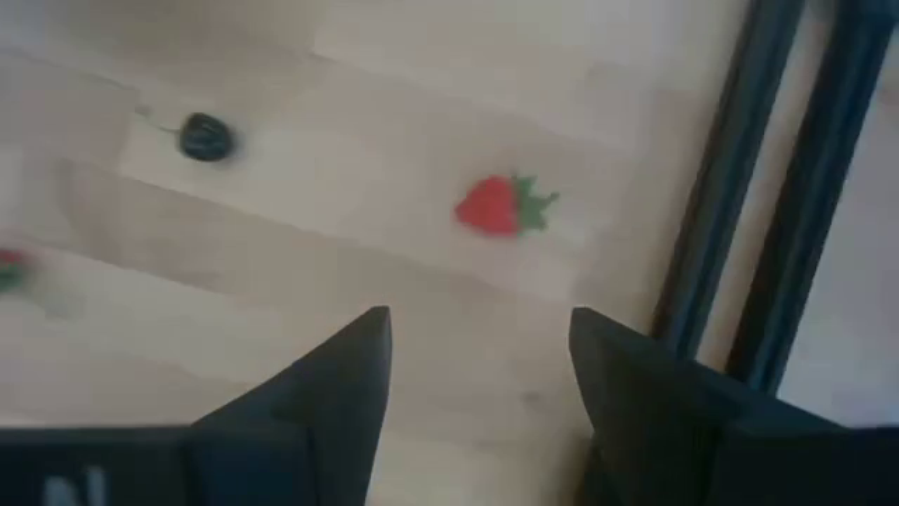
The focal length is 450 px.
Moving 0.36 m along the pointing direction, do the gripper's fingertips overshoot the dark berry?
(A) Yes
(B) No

(A)

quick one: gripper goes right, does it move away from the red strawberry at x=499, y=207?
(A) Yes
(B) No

(B)

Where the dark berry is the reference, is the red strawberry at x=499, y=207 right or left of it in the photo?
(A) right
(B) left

(A)

